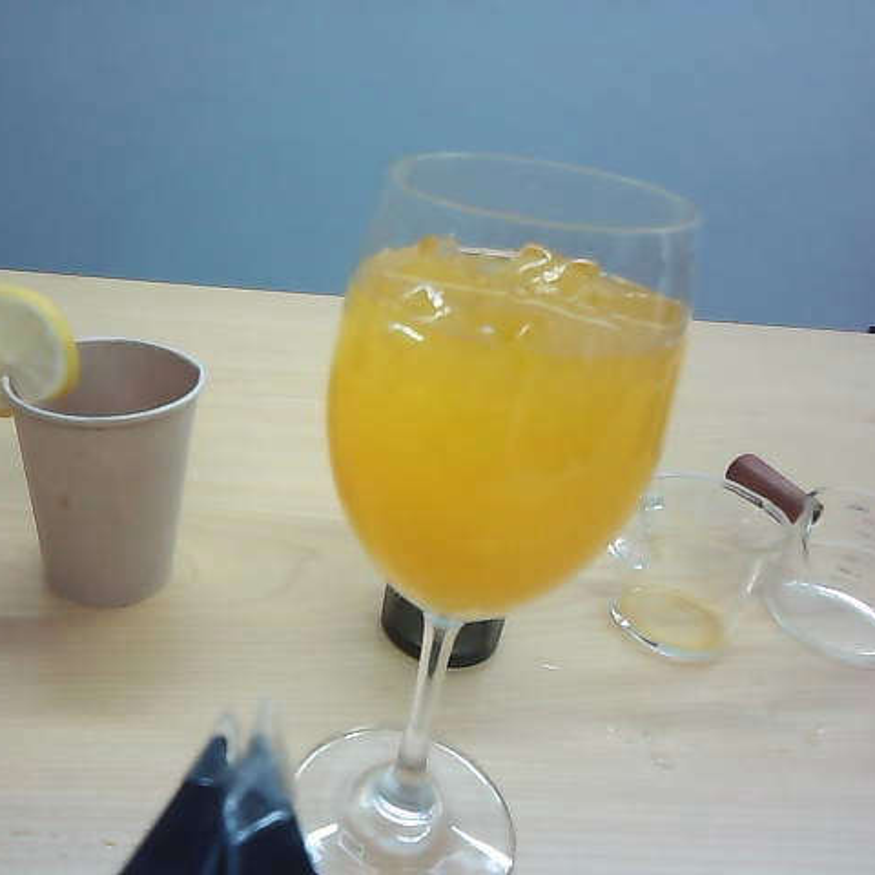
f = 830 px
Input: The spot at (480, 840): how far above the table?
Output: About 0.000 metres
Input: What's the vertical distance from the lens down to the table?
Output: About 0.233 metres
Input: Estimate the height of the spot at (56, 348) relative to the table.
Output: About 0.104 metres
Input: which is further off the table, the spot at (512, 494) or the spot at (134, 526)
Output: The spot at (512, 494)
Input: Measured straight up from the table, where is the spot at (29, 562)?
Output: About 0.000 metres
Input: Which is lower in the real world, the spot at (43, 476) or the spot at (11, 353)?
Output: The spot at (43, 476)
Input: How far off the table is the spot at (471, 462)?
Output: About 0.155 metres
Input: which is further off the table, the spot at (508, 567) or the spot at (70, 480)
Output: The spot at (508, 567)
